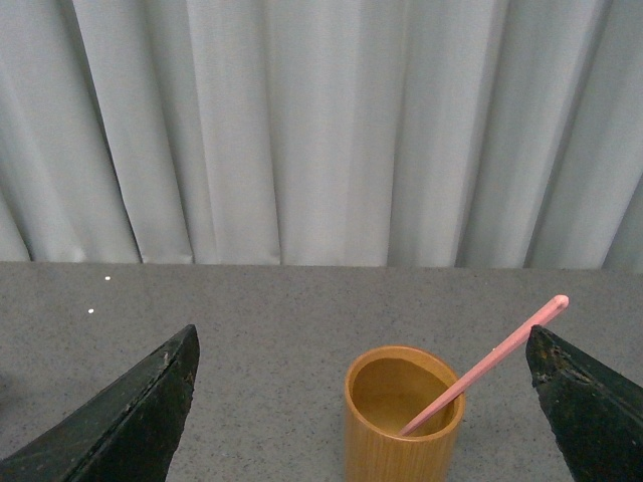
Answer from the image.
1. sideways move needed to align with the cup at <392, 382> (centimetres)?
4.8 cm right
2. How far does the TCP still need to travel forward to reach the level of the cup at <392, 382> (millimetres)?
approximately 149 mm
